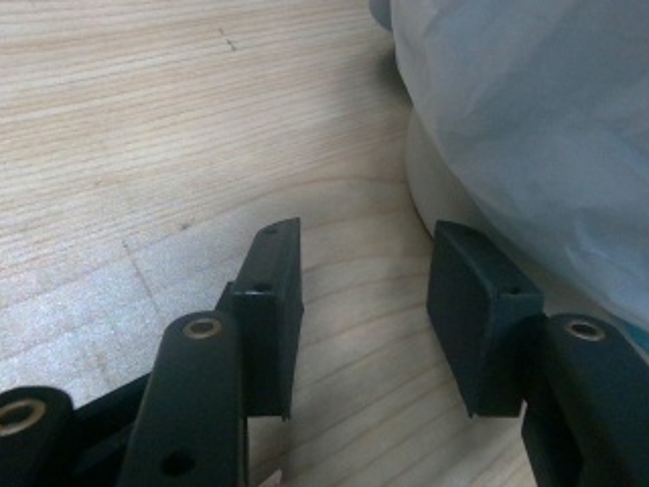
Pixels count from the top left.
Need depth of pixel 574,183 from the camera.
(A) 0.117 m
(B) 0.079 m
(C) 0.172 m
(B)
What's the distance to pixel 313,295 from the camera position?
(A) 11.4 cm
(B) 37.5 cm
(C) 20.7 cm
(A)
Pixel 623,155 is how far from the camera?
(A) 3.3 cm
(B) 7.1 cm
(B)
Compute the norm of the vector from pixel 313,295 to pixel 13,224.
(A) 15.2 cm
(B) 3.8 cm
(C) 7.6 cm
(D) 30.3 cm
(C)
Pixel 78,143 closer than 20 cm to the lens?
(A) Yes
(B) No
(A)
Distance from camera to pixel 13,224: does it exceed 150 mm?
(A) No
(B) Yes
(A)
